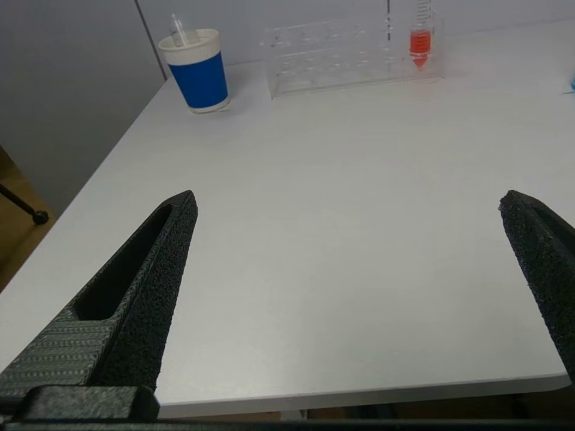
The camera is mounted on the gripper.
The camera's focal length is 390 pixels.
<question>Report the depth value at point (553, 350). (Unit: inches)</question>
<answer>8.1 in, roughly.</answer>
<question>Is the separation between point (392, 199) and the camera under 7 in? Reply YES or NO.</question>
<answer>NO.</answer>
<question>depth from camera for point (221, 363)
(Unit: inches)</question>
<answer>Roughly 9.6 in.</answer>
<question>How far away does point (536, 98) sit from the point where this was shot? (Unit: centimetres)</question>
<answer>Point (536, 98) sits about 42.3 cm away.</answer>
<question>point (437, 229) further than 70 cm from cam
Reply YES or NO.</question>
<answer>NO.</answer>
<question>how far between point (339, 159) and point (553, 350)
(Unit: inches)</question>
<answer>About 10.0 in.</answer>
